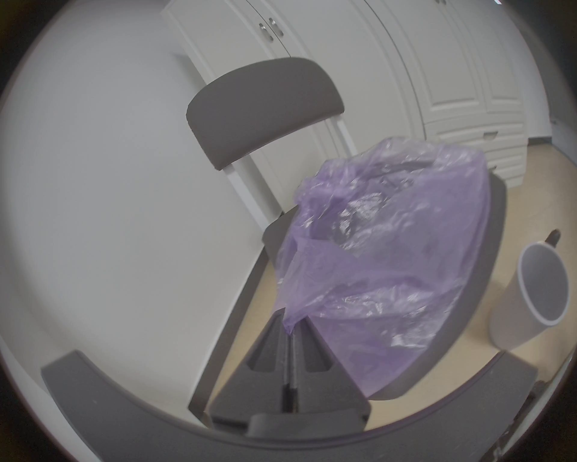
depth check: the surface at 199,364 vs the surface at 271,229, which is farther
The surface at 199,364.
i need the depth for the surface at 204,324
54.7 centimetres.
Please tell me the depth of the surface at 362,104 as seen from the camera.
46.9 centimetres.
